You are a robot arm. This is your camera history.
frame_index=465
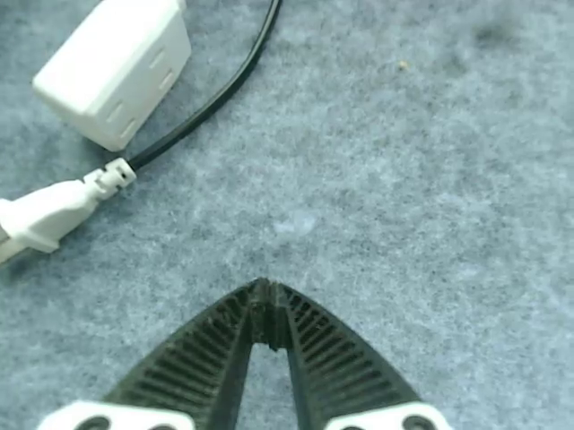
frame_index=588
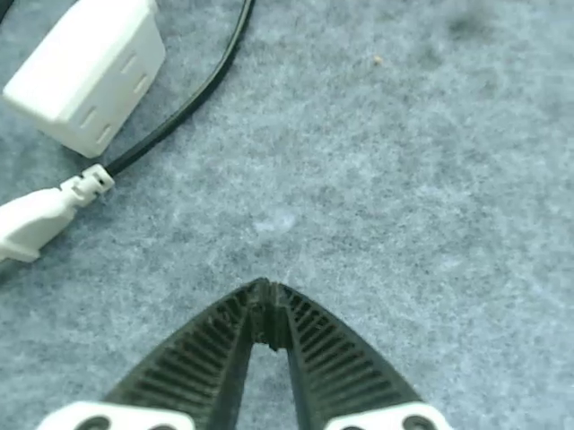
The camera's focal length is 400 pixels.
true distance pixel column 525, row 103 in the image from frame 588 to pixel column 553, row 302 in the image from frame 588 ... 7.1 cm.
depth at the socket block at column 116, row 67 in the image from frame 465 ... 11.8 cm.
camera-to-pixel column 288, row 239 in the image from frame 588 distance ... 13.9 cm.
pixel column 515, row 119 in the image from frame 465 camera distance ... 14.5 cm.
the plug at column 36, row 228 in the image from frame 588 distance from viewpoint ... 12.4 cm.
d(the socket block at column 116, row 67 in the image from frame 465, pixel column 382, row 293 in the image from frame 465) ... 10.9 cm.
